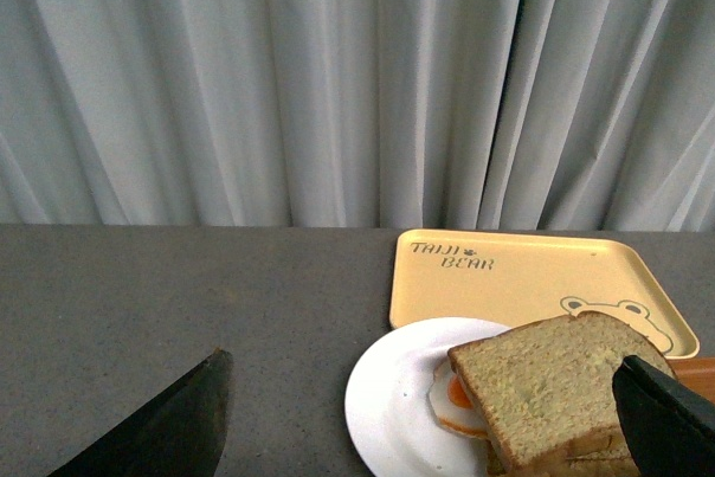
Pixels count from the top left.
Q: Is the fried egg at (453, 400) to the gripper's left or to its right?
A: Right.
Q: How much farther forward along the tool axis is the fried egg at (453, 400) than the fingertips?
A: 19.9 cm.
